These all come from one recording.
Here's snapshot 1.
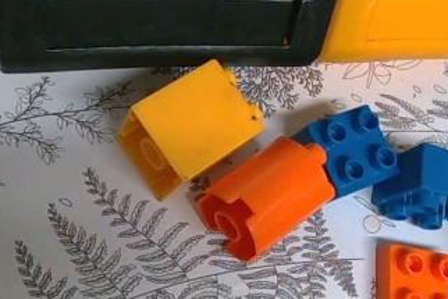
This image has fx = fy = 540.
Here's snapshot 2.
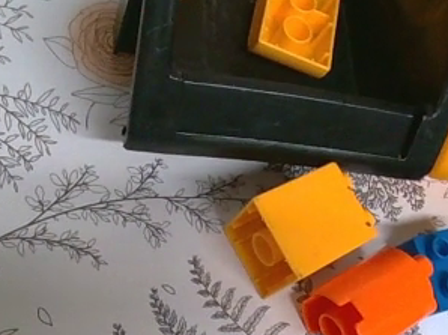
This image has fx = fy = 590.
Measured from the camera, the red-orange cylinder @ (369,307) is 202mm away.
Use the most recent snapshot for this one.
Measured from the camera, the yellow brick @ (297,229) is 200mm away.
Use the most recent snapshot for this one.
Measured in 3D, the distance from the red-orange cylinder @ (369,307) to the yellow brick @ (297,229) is 37mm.
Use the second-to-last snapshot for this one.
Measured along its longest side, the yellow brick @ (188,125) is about 48mm.
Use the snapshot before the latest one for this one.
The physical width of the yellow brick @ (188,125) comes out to 32mm.
